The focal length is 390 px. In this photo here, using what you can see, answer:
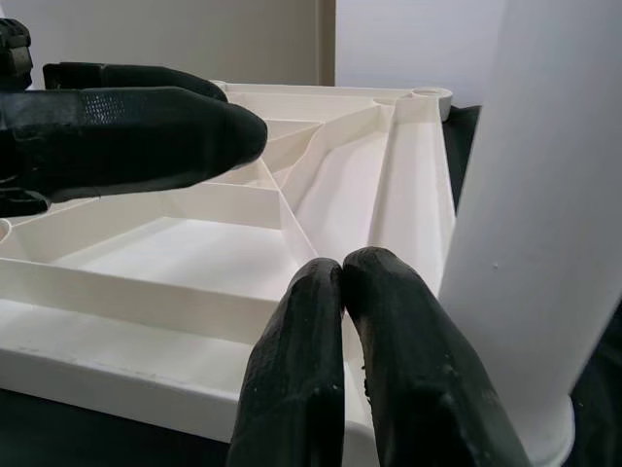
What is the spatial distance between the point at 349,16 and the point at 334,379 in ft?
1.959

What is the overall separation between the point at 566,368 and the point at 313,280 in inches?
2.51

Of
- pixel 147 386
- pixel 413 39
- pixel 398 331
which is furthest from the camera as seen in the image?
pixel 413 39

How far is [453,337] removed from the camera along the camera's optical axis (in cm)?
6.5

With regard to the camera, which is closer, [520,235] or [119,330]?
[520,235]

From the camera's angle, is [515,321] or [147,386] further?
[147,386]

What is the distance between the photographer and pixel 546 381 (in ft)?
0.303

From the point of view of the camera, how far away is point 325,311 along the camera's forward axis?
0.227ft

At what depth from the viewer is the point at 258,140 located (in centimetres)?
11.7

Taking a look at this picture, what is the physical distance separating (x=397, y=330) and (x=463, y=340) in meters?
0.011

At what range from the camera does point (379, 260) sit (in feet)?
0.290

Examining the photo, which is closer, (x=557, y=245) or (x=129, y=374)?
(x=557, y=245)

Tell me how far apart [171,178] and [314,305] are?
46mm

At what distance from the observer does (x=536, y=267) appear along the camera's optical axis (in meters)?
0.078

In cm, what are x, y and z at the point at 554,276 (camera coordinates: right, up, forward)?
(4.9, -1.0, 7.8)

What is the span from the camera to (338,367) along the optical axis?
0.062m

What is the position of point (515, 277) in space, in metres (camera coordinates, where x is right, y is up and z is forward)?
(0.042, -0.011, 0.081)

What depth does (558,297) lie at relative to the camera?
8.0 centimetres

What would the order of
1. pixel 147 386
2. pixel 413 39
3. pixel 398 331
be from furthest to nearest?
pixel 413 39 → pixel 147 386 → pixel 398 331

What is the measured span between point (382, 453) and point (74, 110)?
0.271 ft

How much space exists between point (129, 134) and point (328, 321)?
55 millimetres

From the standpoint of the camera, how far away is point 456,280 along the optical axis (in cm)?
8.8

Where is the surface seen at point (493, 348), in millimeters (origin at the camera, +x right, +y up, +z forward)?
(42, -28, 89)
